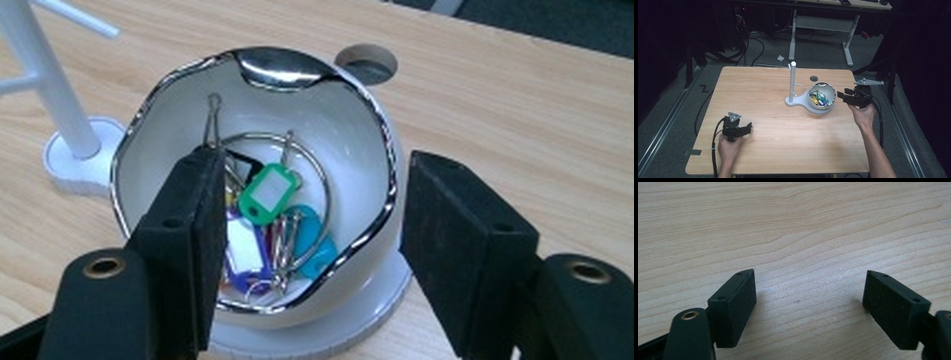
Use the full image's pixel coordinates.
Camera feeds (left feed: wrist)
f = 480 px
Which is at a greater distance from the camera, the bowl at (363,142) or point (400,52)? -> point (400,52)
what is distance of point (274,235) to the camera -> 25.0 cm
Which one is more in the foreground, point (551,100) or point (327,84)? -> point (327,84)
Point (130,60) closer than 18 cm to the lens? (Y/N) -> N
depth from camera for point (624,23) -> 138.2 cm
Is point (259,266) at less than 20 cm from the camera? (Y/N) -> N
